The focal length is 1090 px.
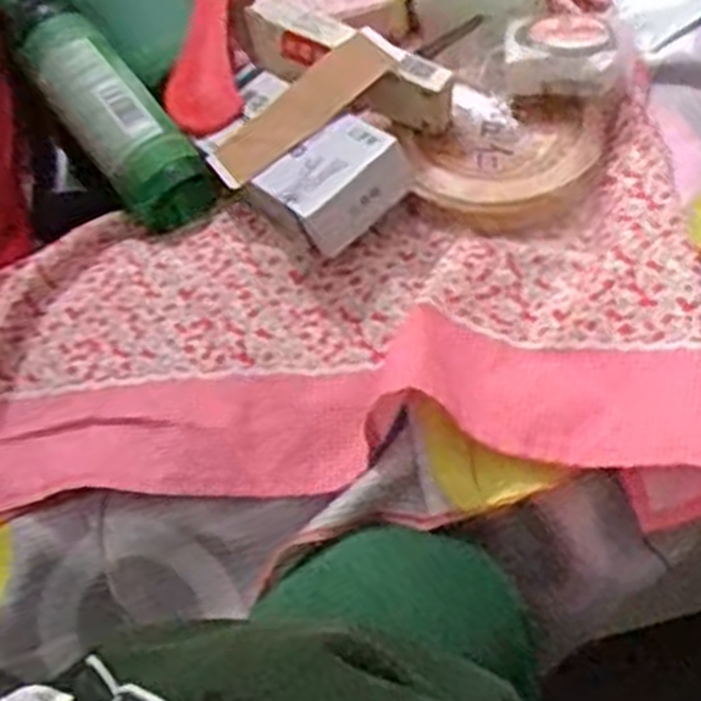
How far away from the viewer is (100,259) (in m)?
0.592

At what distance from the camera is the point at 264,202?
0.570 metres

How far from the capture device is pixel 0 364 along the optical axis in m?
0.543

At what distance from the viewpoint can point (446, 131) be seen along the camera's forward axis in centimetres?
59.9

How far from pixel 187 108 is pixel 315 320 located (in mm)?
181

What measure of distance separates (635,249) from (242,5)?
291mm

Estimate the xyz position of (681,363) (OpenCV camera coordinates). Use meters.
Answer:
(0.150, 0.006, 0.487)

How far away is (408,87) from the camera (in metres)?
0.573

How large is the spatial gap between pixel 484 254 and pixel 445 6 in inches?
7.53

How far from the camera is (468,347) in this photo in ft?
1.676

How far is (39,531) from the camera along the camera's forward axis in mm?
508

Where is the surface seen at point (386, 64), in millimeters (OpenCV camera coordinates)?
(18, -146, 553)

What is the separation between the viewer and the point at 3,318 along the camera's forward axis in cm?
55.2

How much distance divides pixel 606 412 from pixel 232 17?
33.9 cm

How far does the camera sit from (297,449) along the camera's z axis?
513 mm

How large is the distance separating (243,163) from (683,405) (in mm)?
261

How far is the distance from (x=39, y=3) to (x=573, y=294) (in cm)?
37.1

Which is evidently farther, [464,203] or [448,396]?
[464,203]

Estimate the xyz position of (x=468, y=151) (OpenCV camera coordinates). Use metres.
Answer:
(0.063, -0.107, 0.581)

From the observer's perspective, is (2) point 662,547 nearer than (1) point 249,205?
Yes

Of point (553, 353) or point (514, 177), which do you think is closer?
point (553, 353)
